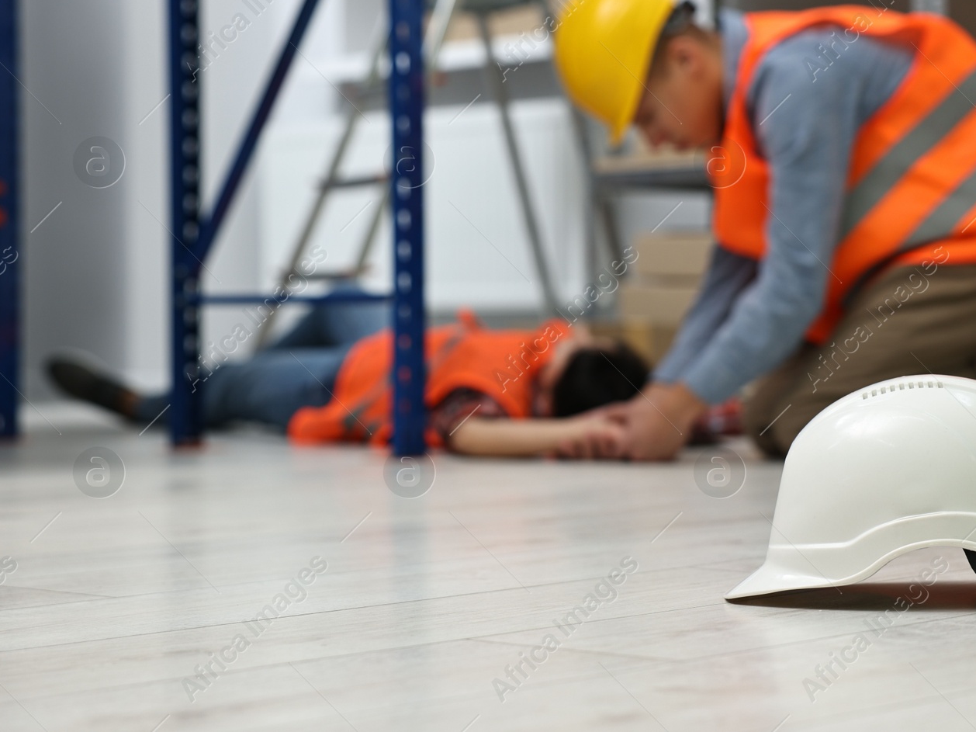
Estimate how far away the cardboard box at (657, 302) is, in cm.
355.7
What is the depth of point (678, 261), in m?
3.55
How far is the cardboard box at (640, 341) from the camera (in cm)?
340.2
